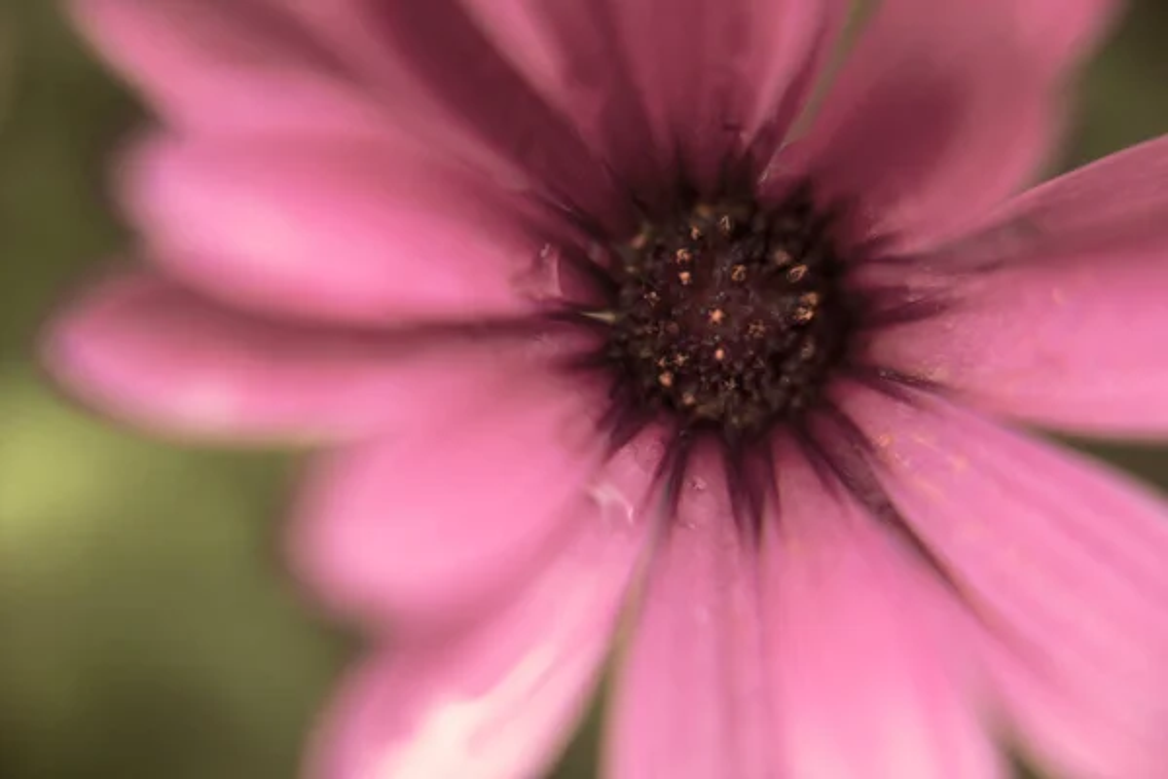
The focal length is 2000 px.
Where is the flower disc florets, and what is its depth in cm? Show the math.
Location: (729, 316)
Opposite edges: (625, 390), (830, 242)
Size in the image = sqrt((830 - 625)^2 + (390 - 242)^2) = 253 px
True size: about 1.3 cm
Distance from the camera = focal length * true size / size in the image = 2000 * 1.3 / 253 = 10.3 cm
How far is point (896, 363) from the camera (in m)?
0.100
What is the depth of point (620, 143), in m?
0.097
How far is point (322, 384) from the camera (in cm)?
8.5
